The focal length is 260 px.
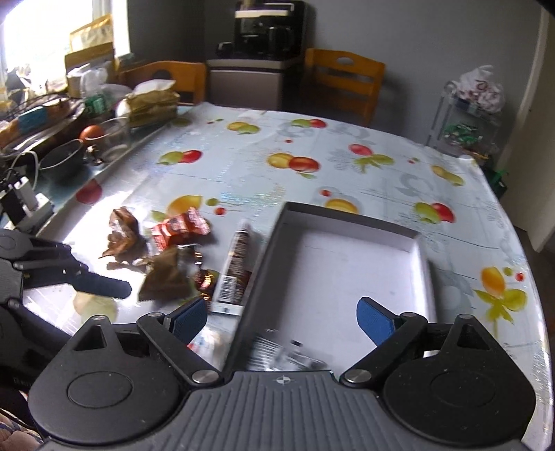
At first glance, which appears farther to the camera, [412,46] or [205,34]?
[205,34]

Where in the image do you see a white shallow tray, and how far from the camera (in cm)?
[350,267], 31.6 cm

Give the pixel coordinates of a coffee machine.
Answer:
[263,31]

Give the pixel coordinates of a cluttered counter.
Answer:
(52, 132)

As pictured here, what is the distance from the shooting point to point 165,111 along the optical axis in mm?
593

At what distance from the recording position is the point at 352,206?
405mm

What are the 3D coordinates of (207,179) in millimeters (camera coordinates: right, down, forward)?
(-134, -101, 435)

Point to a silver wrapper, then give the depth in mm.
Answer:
[291, 353], 218 mm

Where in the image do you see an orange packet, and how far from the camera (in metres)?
(180, 228), 0.324 metres

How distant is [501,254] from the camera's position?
0.335 metres

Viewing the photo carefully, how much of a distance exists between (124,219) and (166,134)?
0.341 metres

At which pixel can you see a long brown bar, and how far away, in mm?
(239, 263), 299 mm

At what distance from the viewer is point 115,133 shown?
42.1 centimetres

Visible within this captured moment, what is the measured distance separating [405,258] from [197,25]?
67.58 inches

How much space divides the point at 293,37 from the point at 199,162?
1082 millimetres

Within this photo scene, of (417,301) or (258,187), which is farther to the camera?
(258,187)

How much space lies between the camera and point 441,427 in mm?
31

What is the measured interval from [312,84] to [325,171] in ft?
3.477

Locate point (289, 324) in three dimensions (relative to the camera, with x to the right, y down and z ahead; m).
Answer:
(0.007, 0.091, 0.261)

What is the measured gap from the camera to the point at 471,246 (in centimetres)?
35.7

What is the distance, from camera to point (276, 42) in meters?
1.068

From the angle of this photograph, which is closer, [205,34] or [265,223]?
[265,223]

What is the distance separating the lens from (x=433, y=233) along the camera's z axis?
1.223ft
